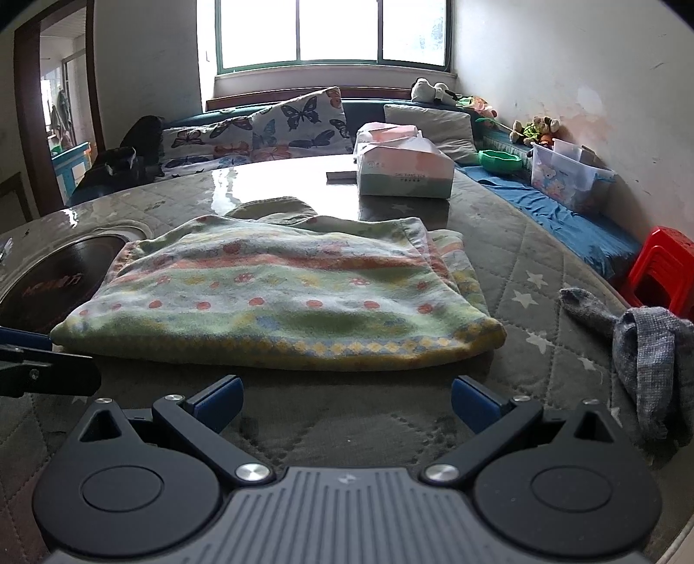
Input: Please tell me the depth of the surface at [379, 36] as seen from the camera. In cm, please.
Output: approx. 212 cm
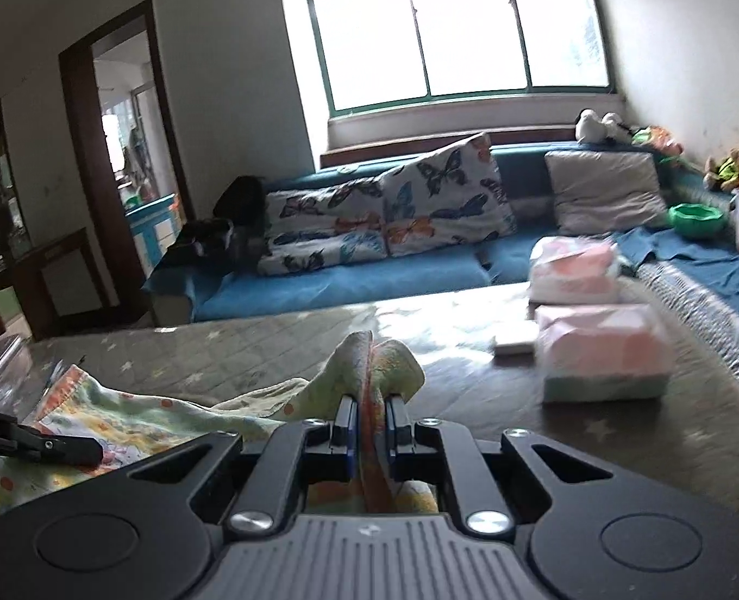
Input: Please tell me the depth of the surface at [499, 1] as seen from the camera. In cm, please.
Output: approx. 213 cm
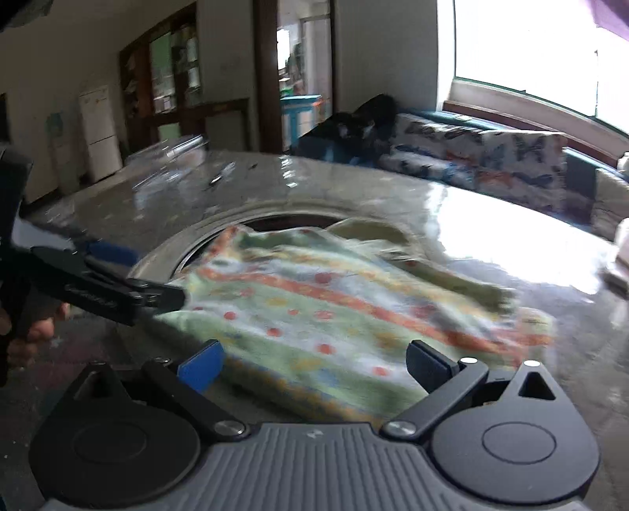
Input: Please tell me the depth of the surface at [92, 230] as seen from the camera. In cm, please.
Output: approx. 36 cm
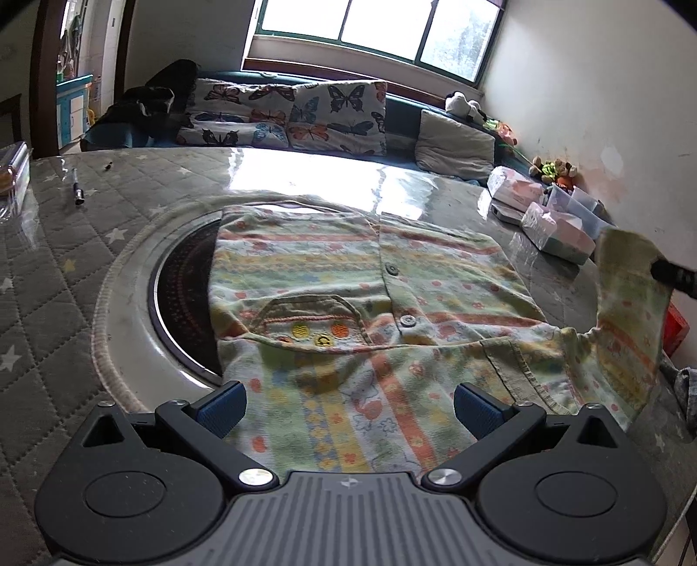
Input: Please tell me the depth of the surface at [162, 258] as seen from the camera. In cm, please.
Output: approx. 25 cm
